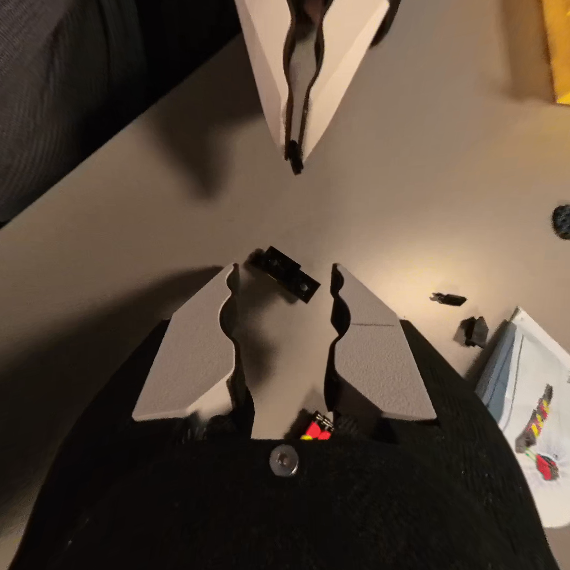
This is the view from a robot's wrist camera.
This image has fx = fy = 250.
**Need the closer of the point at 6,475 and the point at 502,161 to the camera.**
It's the point at 6,475.

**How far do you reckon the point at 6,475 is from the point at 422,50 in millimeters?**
It's about 400 mm.

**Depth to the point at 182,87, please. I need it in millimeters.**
Maybe 165 mm.

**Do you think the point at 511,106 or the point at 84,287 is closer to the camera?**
Should be the point at 84,287.

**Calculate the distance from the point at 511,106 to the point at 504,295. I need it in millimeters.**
I'd say 169 mm.

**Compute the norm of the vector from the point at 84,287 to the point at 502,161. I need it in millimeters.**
Around 331 mm.

